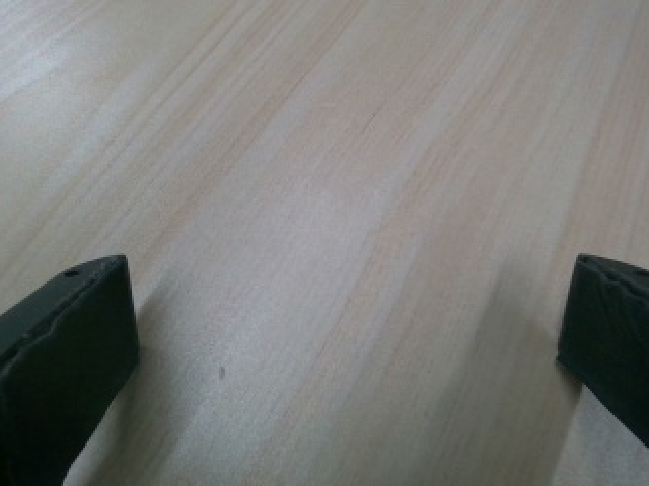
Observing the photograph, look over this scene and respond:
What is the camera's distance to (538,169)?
4.88 inches

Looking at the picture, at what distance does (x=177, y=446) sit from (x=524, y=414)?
73mm

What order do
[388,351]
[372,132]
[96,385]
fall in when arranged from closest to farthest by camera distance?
[96,385] → [388,351] → [372,132]

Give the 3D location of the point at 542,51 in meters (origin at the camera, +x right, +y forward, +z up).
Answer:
(0.071, 0.145, 0.062)

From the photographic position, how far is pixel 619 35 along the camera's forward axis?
0.150 m

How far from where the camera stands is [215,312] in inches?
3.98

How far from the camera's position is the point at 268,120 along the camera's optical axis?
0.419 ft

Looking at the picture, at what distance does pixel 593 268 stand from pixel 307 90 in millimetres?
92

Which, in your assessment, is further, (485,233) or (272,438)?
(485,233)

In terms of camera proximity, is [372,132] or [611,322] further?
[372,132]

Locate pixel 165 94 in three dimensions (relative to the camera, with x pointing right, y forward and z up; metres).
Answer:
(-0.048, 0.131, 0.045)

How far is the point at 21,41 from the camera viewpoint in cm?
13.8

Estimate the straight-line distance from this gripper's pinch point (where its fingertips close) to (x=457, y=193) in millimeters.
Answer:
38

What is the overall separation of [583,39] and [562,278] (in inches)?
3.54

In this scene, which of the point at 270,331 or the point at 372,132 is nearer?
the point at 270,331

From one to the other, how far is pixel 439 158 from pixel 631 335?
68mm

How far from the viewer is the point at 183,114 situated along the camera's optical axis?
5.01 inches

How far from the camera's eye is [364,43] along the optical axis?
0.144 m

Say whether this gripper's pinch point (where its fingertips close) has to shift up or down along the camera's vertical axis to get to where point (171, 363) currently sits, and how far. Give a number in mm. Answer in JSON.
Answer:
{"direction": "down", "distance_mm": 19}

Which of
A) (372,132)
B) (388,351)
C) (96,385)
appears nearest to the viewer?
(96,385)

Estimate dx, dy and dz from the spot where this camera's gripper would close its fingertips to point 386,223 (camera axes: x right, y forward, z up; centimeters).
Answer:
(1.1, 0.0, 1.2)

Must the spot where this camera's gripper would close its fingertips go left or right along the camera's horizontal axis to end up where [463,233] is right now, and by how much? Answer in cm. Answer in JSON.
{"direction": "right", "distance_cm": 3.1}

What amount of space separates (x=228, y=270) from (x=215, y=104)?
54 millimetres

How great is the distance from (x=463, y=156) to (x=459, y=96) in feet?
0.075

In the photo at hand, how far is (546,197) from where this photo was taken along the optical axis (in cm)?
12.0

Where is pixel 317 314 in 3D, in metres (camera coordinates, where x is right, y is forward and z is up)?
(-0.002, 0.102, -0.017)

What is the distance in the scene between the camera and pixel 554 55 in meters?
0.144
